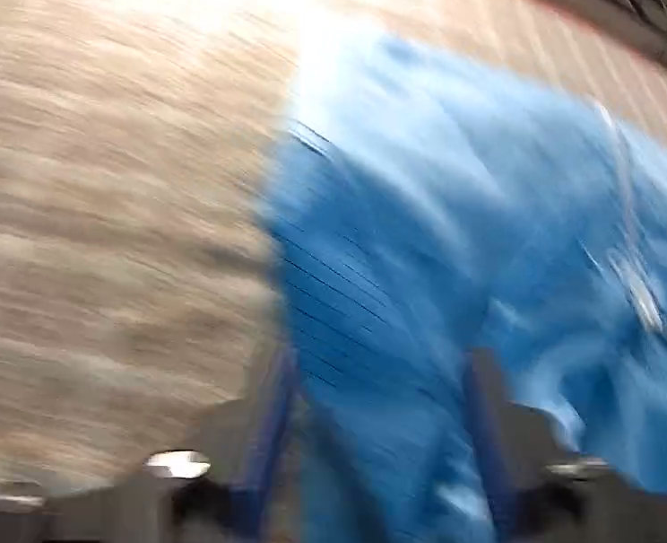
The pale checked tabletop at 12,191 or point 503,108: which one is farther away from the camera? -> point 503,108
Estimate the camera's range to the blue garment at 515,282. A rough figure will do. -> roughly 20 centimeters
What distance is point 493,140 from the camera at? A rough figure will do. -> roughly 23 centimeters
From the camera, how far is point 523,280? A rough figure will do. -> roughly 20 centimeters
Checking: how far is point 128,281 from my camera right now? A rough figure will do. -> roughly 18 centimeters
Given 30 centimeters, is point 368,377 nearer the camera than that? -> yes
